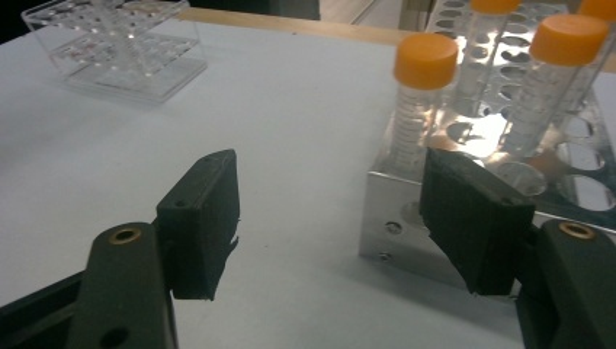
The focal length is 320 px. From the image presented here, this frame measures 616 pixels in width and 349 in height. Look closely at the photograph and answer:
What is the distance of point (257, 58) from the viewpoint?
1.261 feet

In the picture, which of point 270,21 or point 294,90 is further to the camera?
point 270,21

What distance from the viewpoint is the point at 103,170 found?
0.855ft

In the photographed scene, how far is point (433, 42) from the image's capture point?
0.355 feet

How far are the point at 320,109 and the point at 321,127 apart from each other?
0.027m

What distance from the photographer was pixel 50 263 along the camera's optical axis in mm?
201

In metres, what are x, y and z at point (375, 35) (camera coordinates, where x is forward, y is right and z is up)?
(0.457, 0.098, 0.201)

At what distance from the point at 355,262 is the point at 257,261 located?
0.060 m

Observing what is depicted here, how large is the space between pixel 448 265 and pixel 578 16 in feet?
0.395

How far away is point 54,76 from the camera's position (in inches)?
15.11

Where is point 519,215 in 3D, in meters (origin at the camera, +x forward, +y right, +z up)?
(0.070, 0.047, -0.009)

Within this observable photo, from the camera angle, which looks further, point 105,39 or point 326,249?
point 105,39

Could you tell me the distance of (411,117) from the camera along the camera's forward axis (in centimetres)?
12.2

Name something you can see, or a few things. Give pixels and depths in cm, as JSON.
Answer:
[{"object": "metal rack", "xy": [395, 218], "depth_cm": 15.7}]

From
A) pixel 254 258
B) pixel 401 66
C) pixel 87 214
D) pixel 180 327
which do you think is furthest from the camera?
pixel 87 214

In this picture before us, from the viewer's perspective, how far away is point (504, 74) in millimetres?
192

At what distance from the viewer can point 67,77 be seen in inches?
14.79

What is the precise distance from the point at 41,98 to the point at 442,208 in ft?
1.419
